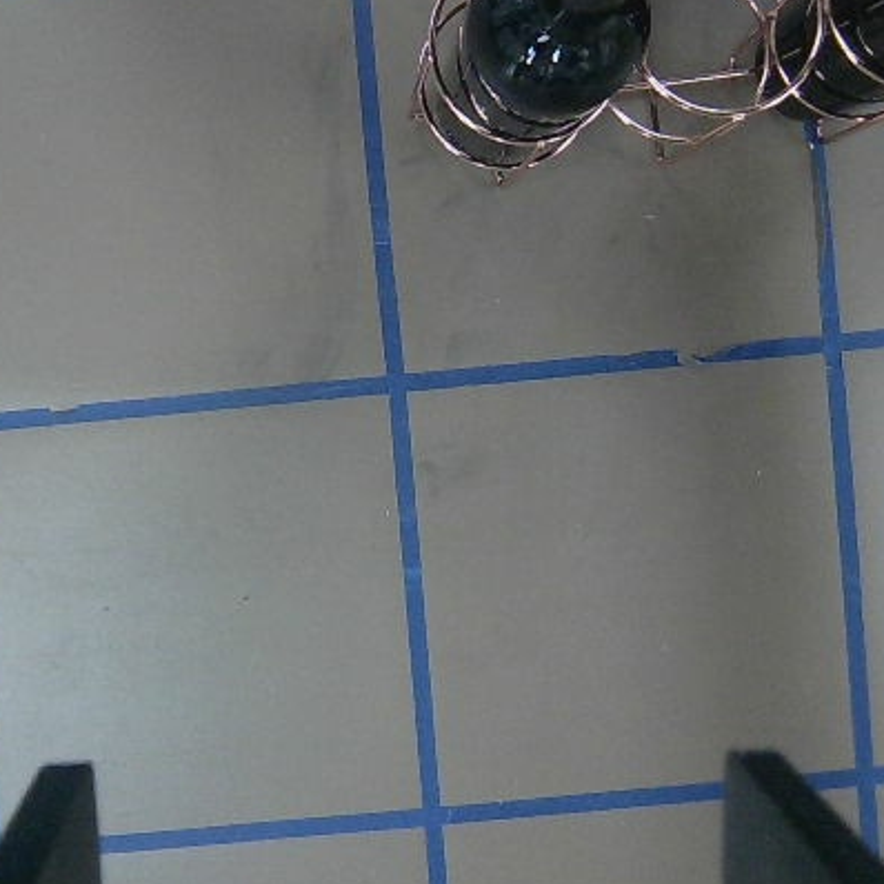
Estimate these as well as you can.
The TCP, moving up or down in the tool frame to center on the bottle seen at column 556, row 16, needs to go 6.9in up.
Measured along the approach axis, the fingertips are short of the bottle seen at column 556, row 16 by 8.9in.
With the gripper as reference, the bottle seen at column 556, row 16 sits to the right.
